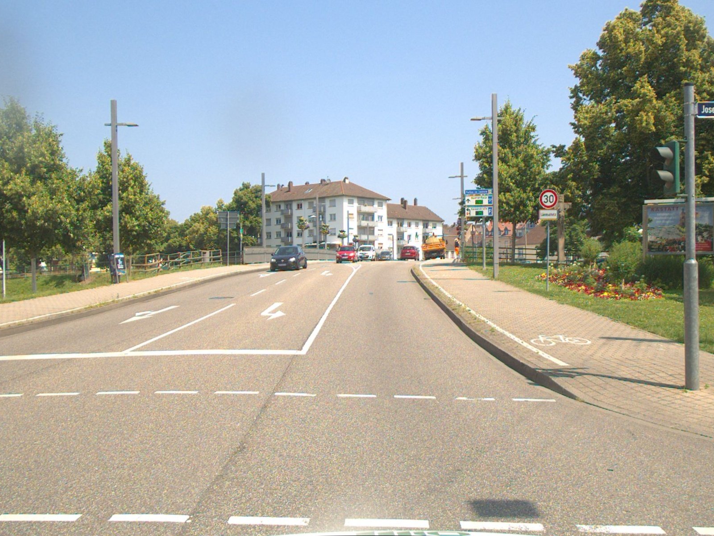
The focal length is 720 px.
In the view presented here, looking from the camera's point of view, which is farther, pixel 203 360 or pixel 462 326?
pixel 462 326

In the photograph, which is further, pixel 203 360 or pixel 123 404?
pixel 203 360

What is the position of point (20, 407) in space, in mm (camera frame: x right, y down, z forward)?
(-3786, 1491, 8209)

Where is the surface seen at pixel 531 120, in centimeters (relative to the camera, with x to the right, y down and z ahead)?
(1056, -850, 4328)

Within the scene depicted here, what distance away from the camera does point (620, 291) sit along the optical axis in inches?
871

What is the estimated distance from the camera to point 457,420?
24.1 ft

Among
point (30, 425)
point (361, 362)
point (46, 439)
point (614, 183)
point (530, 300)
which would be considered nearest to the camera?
point (46, 439)

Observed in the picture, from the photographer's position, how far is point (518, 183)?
42.3m

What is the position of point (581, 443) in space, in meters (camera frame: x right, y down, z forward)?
(2.00, 1.49, 6.38)

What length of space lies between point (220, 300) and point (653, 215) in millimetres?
17771

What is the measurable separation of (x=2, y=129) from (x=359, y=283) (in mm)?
16014

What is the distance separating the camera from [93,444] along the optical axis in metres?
6.31

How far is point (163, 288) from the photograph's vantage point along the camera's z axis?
28.8 m

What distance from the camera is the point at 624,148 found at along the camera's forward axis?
40197 millimetres

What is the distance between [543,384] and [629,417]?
2034 millimetres

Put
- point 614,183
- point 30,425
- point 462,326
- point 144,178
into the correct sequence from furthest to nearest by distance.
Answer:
1. point 614,183
2. point 144,178
3. point 462,326
4. point 30,425

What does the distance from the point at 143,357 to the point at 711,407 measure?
8.42 metres

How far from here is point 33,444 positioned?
6.46 m

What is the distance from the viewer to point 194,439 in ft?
21.5

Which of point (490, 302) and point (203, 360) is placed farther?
point (490, 302)

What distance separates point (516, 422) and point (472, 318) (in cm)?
950

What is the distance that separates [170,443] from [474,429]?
9.18 feet

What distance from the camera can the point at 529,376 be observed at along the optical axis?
1007 cm
